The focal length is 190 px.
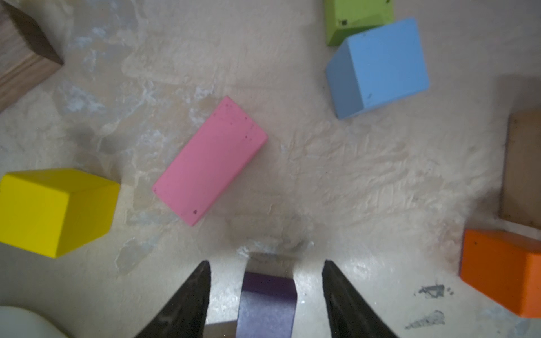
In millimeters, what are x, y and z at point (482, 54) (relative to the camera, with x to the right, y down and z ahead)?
(127, -62, 112)

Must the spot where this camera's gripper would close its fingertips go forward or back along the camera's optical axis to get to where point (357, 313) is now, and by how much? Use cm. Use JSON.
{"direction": "back", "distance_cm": 3.0}

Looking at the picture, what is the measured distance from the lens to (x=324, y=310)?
0.390ft

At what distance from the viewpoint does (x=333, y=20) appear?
98 mm

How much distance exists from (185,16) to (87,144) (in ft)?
0.301

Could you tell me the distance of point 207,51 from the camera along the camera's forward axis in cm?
11.1

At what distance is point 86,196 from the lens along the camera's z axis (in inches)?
3.65

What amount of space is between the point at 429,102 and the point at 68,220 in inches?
7.84

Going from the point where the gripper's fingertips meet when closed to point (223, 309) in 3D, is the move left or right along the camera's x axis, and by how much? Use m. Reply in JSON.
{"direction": "left", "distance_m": 0.028}

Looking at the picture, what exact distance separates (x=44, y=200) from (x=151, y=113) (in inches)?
2.37

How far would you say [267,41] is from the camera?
111 millimetres

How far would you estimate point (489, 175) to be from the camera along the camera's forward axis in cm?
11.5

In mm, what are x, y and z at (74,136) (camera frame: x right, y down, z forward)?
(-115, -17, 113)

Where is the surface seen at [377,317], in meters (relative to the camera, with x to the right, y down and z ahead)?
(0.037, 0.047, 0.064)

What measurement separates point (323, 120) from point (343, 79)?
0.025 m

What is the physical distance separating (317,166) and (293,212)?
3.0 cm

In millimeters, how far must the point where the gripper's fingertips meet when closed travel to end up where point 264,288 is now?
15

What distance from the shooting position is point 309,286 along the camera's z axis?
0.387 feet

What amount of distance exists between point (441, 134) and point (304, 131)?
83mm

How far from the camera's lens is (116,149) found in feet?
0.372

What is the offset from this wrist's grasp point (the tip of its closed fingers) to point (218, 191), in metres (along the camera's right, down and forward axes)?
(-0.026, -0.039, 0.005)

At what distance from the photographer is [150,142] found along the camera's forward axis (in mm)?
113
